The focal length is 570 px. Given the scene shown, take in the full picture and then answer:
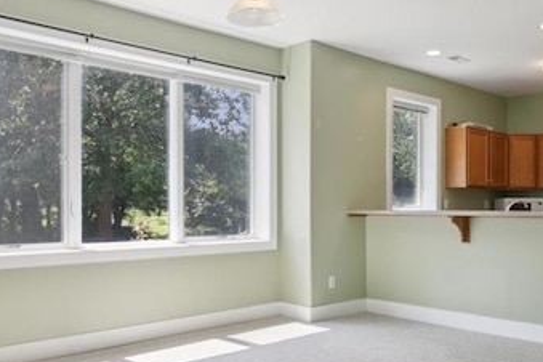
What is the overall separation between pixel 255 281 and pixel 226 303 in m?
0.38

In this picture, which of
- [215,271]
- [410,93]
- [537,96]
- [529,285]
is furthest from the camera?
[537,96]

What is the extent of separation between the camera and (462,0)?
4305 mm

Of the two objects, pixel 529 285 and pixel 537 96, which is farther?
pixel 537 96

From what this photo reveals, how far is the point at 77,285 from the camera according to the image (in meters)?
4.45

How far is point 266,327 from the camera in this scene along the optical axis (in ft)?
16.7

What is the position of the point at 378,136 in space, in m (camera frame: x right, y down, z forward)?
(1.16, -0.47, 6.05)

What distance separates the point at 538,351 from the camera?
4.00m

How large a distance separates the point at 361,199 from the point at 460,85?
98.4 inches

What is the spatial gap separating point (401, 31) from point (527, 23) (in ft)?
3.58

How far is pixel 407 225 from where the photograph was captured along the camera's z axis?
539 centimetres

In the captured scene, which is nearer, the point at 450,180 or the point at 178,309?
the point at 178,309

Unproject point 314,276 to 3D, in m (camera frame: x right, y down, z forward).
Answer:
(0.42, 0.91, 5.36)

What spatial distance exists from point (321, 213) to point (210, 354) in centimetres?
182

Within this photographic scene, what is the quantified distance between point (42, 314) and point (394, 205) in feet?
12.6

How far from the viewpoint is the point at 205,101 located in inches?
211

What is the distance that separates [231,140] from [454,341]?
2740 millimetres

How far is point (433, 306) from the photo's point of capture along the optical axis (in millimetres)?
5115

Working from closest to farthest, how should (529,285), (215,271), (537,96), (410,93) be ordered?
(529,285) < (215,271) < (410,93) < (537,96)

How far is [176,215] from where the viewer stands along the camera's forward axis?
510cm

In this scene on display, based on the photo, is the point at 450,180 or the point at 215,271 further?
the point at 450,180

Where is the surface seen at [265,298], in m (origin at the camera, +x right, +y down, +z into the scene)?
(-0.05, 1.16, 5.57)

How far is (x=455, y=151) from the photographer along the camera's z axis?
272 inches
